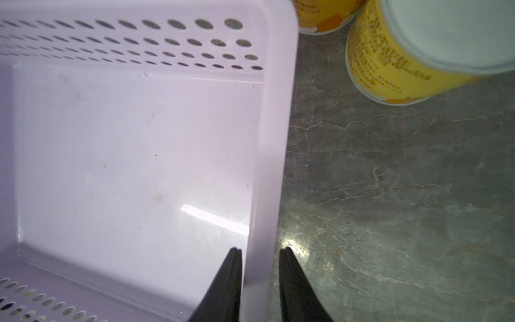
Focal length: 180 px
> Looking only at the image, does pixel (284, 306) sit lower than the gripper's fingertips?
yes
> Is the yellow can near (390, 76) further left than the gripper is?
no
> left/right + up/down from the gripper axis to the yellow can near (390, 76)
right 7.2 cm, up 8.0 cm
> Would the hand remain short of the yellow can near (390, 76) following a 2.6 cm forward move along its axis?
yes
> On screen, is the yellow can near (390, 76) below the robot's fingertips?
no
